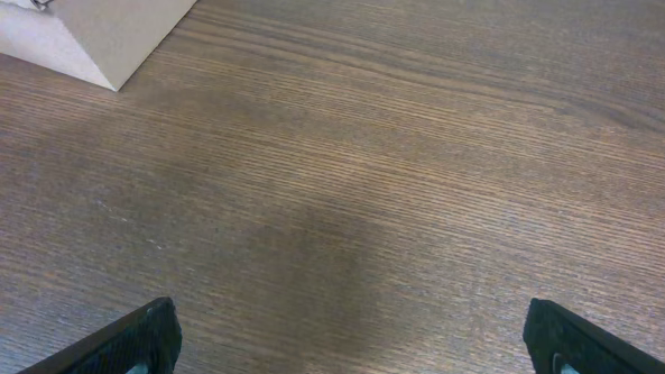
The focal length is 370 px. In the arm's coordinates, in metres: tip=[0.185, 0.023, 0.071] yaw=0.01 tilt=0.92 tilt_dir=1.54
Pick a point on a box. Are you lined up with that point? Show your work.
Box: at (85, 27)
Spot straight below the gripper: (346, 343)
Gap right in the image ≈ -0.145 m
Gap up in the image ≈ 0.150 m
Image right, in the arm's axes = (cos(yaw), sin(yaw)) = (cos(0.01), sin(0.01)) = (1.000, 0.010)
Image up, in the arm's axes = (-sin(yaw), cos(yaw)) = (-0.010, 1.000)
Move = gap right × image right + gap up × image up = -0.145 × (1.000, 0.010) + 0.150 × (-0.010, 1.000) = (-0.146, 0.149) m
Target = tip + move = (0.185, 0.023) + (-0.146, 0.149) = (0.039, 0.172) m
Length of the move = √((-0.146)² + 0.149²) = 0.209 m
Lined up (within 0.02 m)? 0.209 ≥ 0.02, so no
